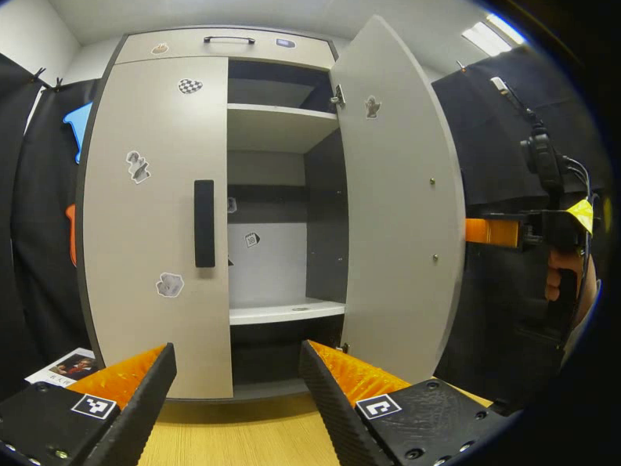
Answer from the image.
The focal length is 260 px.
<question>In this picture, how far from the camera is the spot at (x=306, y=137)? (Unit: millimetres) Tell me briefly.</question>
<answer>556 mm from the camera.</answer>
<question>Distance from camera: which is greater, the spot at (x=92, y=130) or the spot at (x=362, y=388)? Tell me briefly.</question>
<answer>The spot at (x=92, y=130), I'd say.</answer>
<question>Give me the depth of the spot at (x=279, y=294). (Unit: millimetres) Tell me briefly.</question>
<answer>708 mm, roughly.</answer>
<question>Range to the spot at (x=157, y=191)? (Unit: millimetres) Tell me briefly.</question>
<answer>321 mm, roughly.</answer>
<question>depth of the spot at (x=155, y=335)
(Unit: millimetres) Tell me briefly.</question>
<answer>319 mm from the camera.</answer>
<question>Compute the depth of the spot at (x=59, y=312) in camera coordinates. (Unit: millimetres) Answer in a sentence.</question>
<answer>The camera is 487 mm from the spot at (x=59, y=312).</answer>
